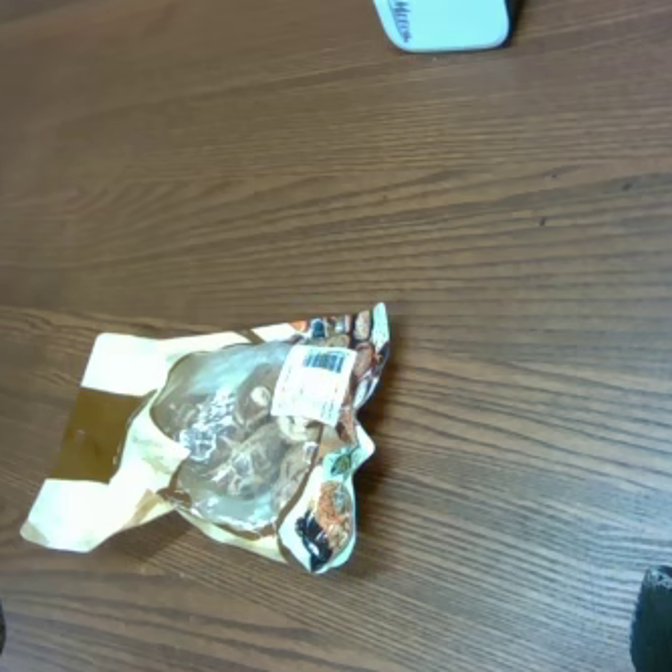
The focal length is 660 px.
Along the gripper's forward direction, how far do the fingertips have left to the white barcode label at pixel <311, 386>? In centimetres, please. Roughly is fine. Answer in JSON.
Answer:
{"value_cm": 25}
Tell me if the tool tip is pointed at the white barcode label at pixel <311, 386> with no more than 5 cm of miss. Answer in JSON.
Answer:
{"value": false}
